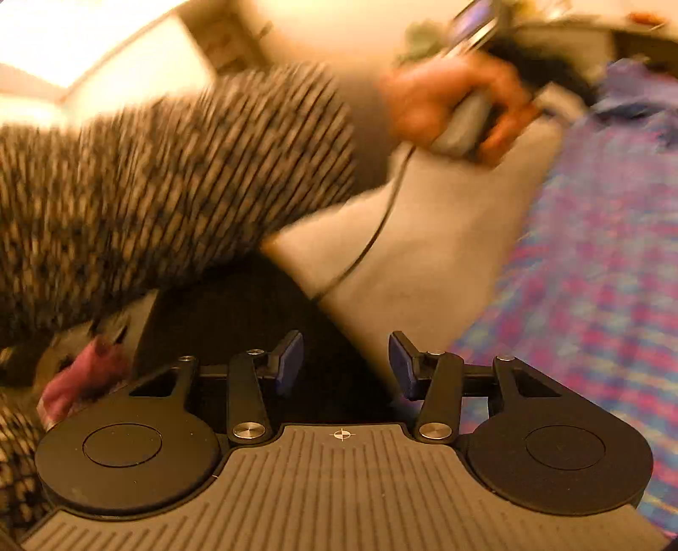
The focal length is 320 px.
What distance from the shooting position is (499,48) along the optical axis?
0.17 meters

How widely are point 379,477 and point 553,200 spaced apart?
28.6 cm

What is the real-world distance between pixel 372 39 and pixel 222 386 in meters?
3.35

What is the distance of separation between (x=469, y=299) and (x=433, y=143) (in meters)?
0.12

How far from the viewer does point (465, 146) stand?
0.669ft

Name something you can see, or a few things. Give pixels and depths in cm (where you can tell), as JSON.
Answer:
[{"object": "table", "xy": [424, 237], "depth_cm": 29.5}, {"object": "striped knit sleeve", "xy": [170, 182]}, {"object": "shirt", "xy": [593, 275]}]

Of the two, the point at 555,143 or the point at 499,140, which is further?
the point at 555,143

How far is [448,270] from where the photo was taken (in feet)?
0.84

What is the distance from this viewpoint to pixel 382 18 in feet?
6.99

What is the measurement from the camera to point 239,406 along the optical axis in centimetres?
6.7

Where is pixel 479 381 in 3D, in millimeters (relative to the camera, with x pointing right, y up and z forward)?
(39, -31, 82)

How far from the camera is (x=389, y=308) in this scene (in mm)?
258

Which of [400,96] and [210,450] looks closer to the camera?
[210,450]

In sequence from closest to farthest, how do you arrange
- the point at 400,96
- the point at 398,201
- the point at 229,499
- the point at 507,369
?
the point at 229,499 < the point at 507,369 < the point at 400,96 < the point at 398,201

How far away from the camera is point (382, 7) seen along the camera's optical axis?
2.02 metres

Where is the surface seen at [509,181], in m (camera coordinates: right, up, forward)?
(0.173, 0.100, 0.291)

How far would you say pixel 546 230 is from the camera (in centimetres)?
22.6

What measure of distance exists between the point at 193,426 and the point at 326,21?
3.84 meters
